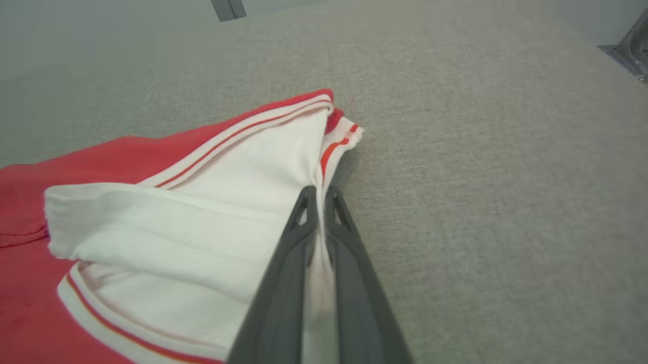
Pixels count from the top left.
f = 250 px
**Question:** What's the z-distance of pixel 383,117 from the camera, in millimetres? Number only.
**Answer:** 163

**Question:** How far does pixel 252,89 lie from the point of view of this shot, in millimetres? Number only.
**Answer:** 194

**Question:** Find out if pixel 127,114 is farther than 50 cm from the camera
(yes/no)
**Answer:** no

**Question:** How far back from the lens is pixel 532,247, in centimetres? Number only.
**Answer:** 11.2

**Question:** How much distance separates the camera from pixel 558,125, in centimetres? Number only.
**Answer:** 14.5

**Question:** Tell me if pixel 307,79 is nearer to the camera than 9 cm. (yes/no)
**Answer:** no

